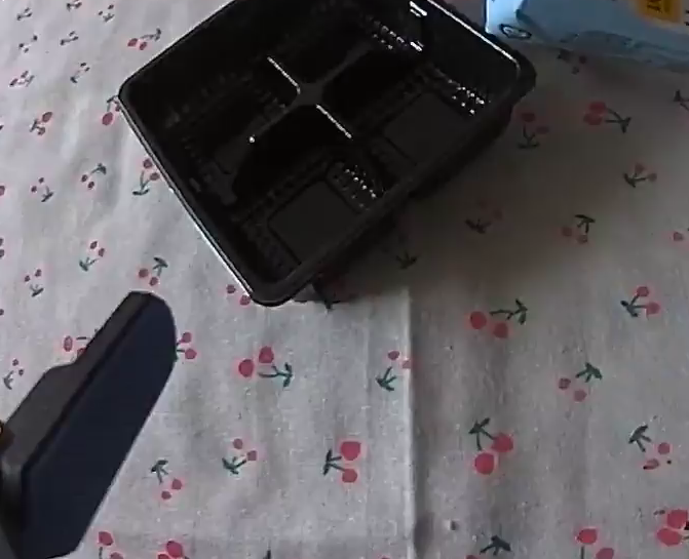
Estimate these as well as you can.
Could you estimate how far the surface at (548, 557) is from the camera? 16.6 cm
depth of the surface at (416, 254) 20.8 cm
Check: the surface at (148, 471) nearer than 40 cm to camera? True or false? True
